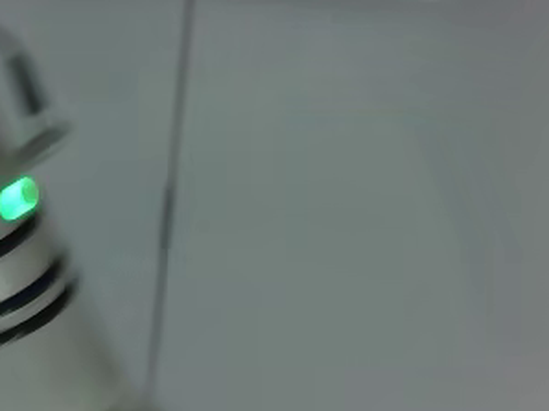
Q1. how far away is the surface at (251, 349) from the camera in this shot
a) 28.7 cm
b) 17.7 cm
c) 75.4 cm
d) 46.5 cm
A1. c

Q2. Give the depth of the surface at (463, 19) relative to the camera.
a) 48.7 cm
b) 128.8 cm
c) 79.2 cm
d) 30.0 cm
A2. c

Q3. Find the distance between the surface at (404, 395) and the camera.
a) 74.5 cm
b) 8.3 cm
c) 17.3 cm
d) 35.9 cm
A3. a

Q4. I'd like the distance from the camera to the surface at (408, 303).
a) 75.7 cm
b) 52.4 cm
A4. a

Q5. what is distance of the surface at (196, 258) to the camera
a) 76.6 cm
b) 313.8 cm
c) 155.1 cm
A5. a

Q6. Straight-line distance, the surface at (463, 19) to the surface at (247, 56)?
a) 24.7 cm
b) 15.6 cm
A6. b

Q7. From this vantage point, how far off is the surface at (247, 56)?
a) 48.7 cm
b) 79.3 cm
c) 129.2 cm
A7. b

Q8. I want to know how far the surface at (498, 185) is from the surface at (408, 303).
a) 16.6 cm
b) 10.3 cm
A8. b

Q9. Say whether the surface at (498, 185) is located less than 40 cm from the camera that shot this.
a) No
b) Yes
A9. a

